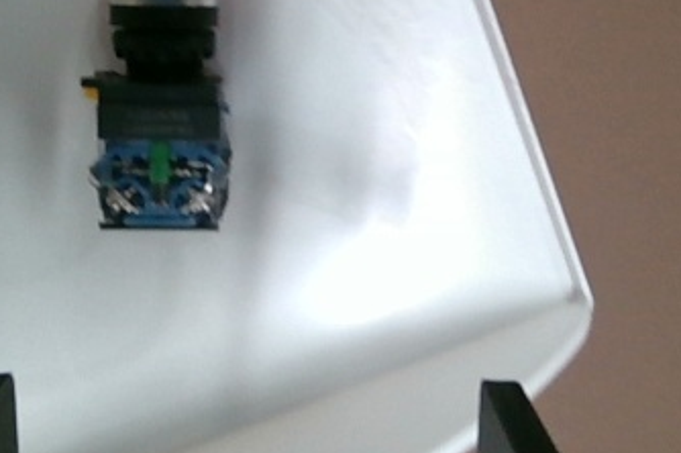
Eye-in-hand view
Question: Is the target, the small red-capped push button at (160, 90), left or right of where the fingers are? Answer in a sentence.
Answer: Aligning the TCP with the small red-capped push button at (160, 90) requires a shift to the left.

Question: I need to line up with the pulled-out white plastic drawer at (496, 129). How far sideways? Answer in a sentence.
Answer: The lateral shift required before the jaws line up with the pulled-out white plastic drawer at (496, 129) is 70 millimetres right.

Question: Give the up/down error between the gripper's forward axis and the pulled-out white plastic drawer at (496, 129), measured in the wrist camera view. Answer in a sentence.
Answer: The vertical component of the pulled-out white plastic drawer at (496, 129)'s offset from the gripper axis, in the wrist image, is 45 millimetres up.

Question: Tell me how far into the scene the pulled-out white plastic drawer at (496, 129) sits, measured from the camera. Answer in a sentence.
Answer: The depth of the pulled-out white plastic drawer at (496, 129) is 242 millimetres.

Question: Wrist camera view: which way, up or down, to aim the gripper at the small red-capped push button at (160, 90)? Answer in a sentence.
Answer: In the camera picture, the jaws need to travel toward the small red-capped push button at (160, 90) by going up.

Question: Is the small red-capped push button at (160, 90) still farther away than 90 millimetres along the line the tool tip is pointing?
Answer: No

